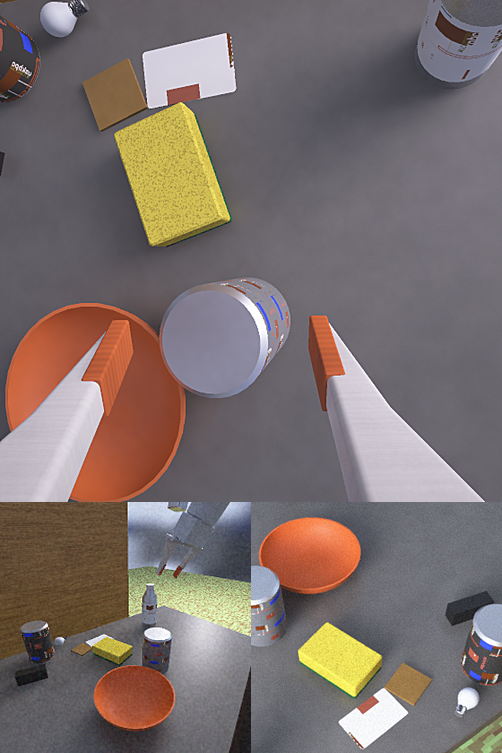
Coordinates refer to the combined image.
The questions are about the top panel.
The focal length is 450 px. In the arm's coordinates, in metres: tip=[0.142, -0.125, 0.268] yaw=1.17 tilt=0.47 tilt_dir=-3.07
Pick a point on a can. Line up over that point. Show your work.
Can: at (223, 334)
Going straight down, the gripper lands at: (303, 287)
Offset right in the picture ≈ -0.039 m
Offset up in the picture ≈ -0.023 m
Picture right, in the arm's axes = (cos(yaw), sin(yaw)) = (cos(1.17), sin(1.17)) = (0.390, 0.921)
Picture up, in the arm's axes = (-sin(yaw), cos(yaw)) = (-0.921, 0.390)
Move = offset right × picture right + offset up × picture up = -0.039 × (0.390, 0.921) + (-0.023) × (-0.921, 0.390) = (0.006, -0.045) m
Target = tip + move = (0.142, -0.125) + (0.006, -0.045) = (0.148, -0.170) m
Length of the move = √(0.006² + (-0.045)²) = 0.045 m
Lined up already (within 0.02 m)? 0.045 ≥ 0.02, so no
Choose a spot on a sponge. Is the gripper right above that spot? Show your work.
Sponge: at (172, 176)
Going straight down, the gripper lands at: (303, 287)
Offset right in the picture ≈ -0.104 m
Offset up in the picture ≈ 0.096 m
Picture right, in the arm's axes = (cos(yaw), sin(yaw)) = (cos(1.17), sin(1.17)) = (0.390, 0.921)
Picture up, in the arm's axes = (-sin(yaw), cos(yaw)) = (-0.921, 0.390)
Move = offset right × picture right + offset up × picture up = -0.104 × (0.390, 0.921) + 0.096 × (-0.921, 0.390) = (-0.129, -0.058) m
Target = tip + move = (0.142, -0.125) + (-0.129, -0.058) = (0.013, -0.183) m
Length of the move = √((-0.129)² + (-0.058)²) = 0.141 m
Lined up (within 0.02 m)? 0.141 ≥ 0.02, so no
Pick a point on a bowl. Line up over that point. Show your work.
Bowl: at (135, 412)
Going straight down, the gripper lands at: (303, 287)
Offset right in the picture ≈ -0.158 m
Offset up in the picture ≈ -0.112 m
Picture right, in the arm's axes = (cos(yaw), sin(yaw)) = (cos(1.17), sin(1.17)) = (0.390, 0.921)
Picture up, in the arm's axes = (-sin(yaw), cos(yaw)) = (-0.921, 0.390)
Move = offset right × picture right + offset up × picture up = -0.158 × (0.390, 0.921) + (-0.112) × (-0.921, 0.390) = (0.042, -0.189) m
Target = tip + move = (0.142, -0.125) + (0.042, -0.189) = (0.184, -0.314) m
Length of the move = √(0.042² + (-0.189)²) = 0.194 m
Lined up already (within 0.02 m)? 0.194 ≥ 0.02, so no
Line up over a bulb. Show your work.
Bulb: at (62, 16)
Going straight down, the gripper lands at: (303, 287)
Offset right in the picture ≈ -0.213 m
Offset up in the picture ≈ 0.254 m
Picture right, in the arm's axes = (cos(yaw), sin(yaw)) = (cos(1.17), sin(1.17)) = (0.390, 0.921)
Picture up, in the arm's axes = (-sin(yaw), cos(yaw)) = (-0.921, 0.390)
Move = offset right × picture right + offset up × picture up = -0.213 × (0.390, 0.921) + 0.254 × (-0.921, 0.390) = (-0.317, -0.097) m
Target = tip + move = (0.142, -0.125) + (-0.317, -0.097) = (-0.175, -0.222) m
Length of the move = √((-0.317)² + (-0.097)²) = 0.332 m
Lined up already (within 0.02 m)? 0.332 ≥ 0.02, so no
